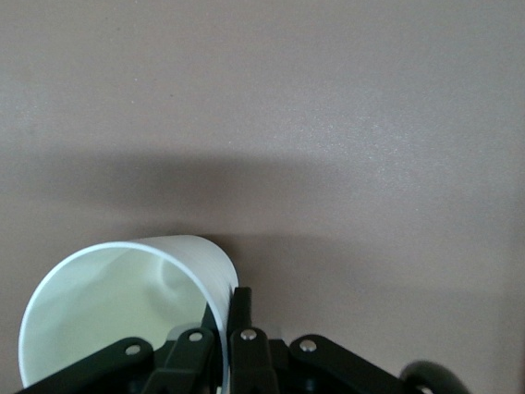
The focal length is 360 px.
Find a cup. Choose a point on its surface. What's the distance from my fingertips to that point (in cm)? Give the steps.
Where the fingertips would meet: at (230, 305), depth ~ 16.4 cm
Cup: at (113, 291), depth ~ 16.8 cm
Ahead = object depth - fingertip depth = 16.8 - 16.4 = 0.4 cm
Right of the fingertips ~ -5.5 cm
Down from the fingertips ~ -0.5 cm
Total distance = sqrt(ahead**2 + right**2 + down**2) = sqrt(0.4**2 + (-5.5)**2 + (-0.5)**2) = 5.5 cm
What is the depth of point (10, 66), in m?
0.21
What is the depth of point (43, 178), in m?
0.21
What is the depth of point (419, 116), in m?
0.19
